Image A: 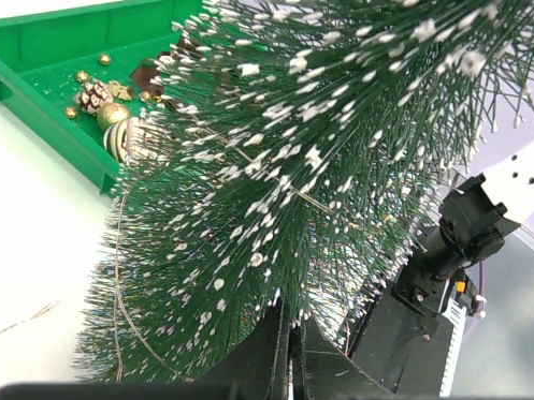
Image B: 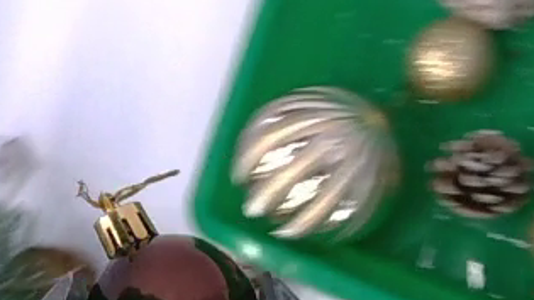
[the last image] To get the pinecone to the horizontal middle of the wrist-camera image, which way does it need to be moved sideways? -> left
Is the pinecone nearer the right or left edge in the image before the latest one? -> left
